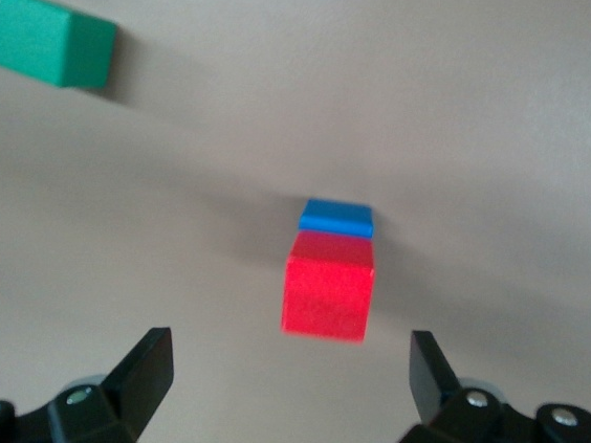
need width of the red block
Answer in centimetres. From the image, the width of the red block is estimated at 5 cm.
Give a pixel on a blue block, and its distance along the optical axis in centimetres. x=336, y=218, 28 cm
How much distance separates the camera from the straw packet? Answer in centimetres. I can't answer that: there isn't a straw packet in the photo.
